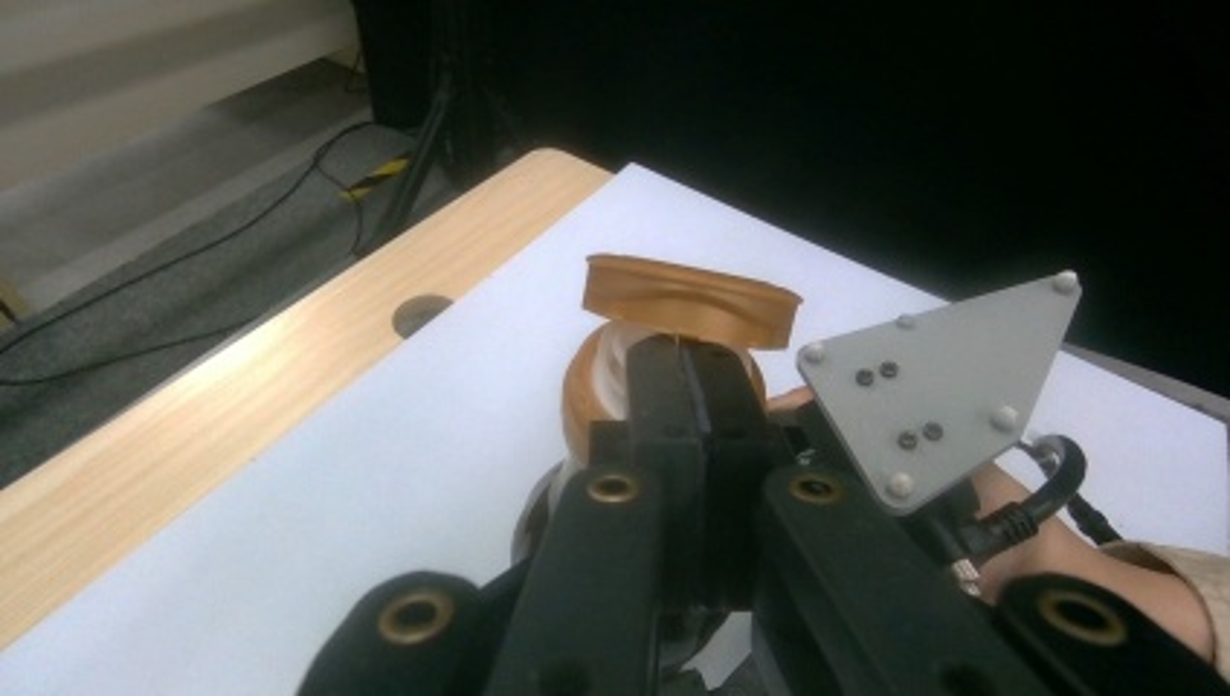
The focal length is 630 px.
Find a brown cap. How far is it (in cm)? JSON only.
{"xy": [688, 303], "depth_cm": 10.6}
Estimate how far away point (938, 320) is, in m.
0.182
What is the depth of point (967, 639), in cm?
5.0
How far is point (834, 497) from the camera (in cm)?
7.0
